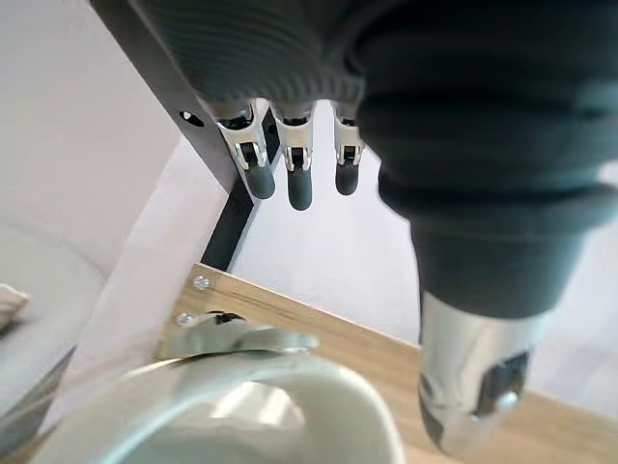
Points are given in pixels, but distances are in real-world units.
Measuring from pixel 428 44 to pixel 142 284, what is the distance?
0.243 meters

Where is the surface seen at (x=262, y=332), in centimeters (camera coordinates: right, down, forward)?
(-2.0, 3.3, 10.3)

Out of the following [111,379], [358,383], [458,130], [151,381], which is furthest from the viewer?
[111,379]

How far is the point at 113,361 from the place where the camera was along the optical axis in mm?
212

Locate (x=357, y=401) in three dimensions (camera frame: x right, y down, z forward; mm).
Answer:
(18, 73, 131)

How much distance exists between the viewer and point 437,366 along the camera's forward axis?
0.079 m

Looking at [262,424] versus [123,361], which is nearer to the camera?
[262,424]

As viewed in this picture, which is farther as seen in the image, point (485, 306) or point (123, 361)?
point (123, 361)

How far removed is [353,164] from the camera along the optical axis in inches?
6.19

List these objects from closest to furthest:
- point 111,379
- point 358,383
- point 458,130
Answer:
point 458,130 < point 358,383 < point 111,379

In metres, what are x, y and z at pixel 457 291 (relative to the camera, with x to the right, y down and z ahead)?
(0.031, 0.011, 0.064)

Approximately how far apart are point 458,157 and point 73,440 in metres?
0.162

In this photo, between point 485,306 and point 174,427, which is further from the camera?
point 174,427

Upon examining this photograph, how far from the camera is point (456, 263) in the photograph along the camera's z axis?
6.0cm

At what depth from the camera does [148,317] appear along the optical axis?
21.6cm

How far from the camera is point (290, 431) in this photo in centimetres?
12.6

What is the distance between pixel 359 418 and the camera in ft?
0.422

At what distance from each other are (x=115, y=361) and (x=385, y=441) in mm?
197

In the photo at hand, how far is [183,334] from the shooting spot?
0.155 meters

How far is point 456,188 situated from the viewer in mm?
52

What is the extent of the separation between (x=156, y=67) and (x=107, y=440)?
132 millimetres

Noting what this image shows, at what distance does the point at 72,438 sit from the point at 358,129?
0.154 metres
